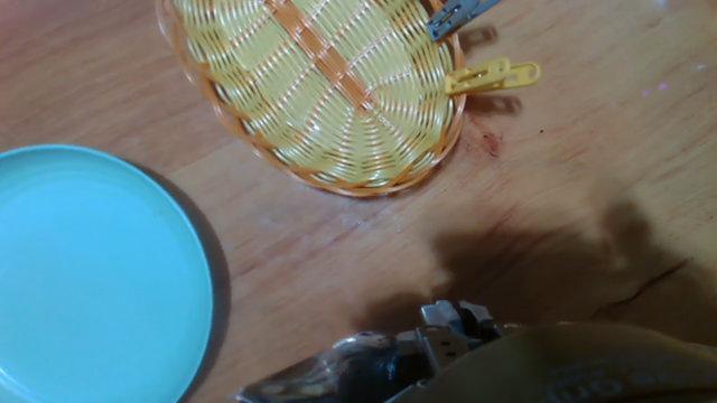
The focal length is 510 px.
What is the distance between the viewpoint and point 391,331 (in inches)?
13.88

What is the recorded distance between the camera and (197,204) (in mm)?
351

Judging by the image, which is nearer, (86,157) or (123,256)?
(86,157)

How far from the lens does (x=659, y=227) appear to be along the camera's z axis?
13.66 inches

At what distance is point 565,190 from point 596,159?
30 millimetres

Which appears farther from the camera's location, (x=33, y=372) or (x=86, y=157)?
(x=33, y=372)

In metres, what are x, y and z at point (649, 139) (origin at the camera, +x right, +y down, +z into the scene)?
(0.191, -0.044, 0.344)

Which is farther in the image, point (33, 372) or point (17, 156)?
point (33, 372)

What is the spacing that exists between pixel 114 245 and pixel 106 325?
2.17 inches

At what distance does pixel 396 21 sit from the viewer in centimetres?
32.7

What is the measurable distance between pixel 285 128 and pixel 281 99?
0.064 feet

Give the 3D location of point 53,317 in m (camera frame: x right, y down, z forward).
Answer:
(-0.215, 0.078, 0.351)

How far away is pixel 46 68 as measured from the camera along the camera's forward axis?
348 millimetres

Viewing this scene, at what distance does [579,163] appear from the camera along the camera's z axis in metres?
0.346

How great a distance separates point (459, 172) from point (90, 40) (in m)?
0.268

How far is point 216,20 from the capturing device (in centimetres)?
33.0

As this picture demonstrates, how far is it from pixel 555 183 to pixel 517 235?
0.044m

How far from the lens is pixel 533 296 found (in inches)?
13.77

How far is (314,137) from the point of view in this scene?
0.337 metres

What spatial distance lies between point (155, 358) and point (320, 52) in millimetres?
237

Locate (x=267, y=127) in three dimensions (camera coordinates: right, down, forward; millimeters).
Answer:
(-64, -50, 327)
